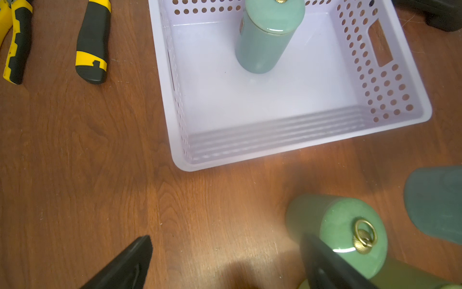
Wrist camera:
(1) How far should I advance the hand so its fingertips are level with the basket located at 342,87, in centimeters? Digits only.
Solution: 24.9
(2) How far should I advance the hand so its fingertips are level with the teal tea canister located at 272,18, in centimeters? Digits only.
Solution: 18.4
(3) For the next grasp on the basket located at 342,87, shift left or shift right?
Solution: right
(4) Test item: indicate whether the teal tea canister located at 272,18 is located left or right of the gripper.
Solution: right
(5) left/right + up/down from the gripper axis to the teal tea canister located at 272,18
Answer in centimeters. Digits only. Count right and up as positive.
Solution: (5.5, 13.1)
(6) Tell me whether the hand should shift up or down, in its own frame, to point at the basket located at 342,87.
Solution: up
